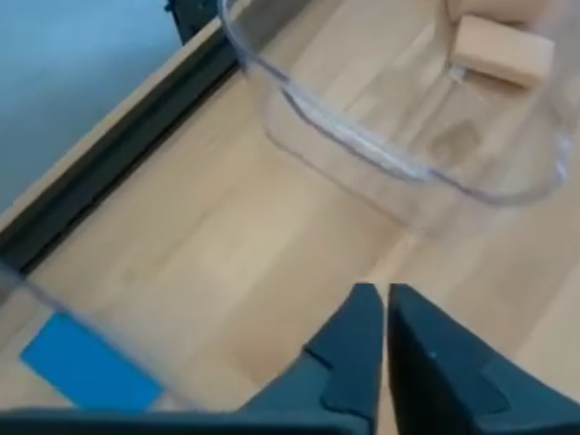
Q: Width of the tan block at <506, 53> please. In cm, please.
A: 3.3 cm
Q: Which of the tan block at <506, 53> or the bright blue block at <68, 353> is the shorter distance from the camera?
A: the bright blue block
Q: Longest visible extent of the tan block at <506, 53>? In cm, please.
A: 6.9 cm
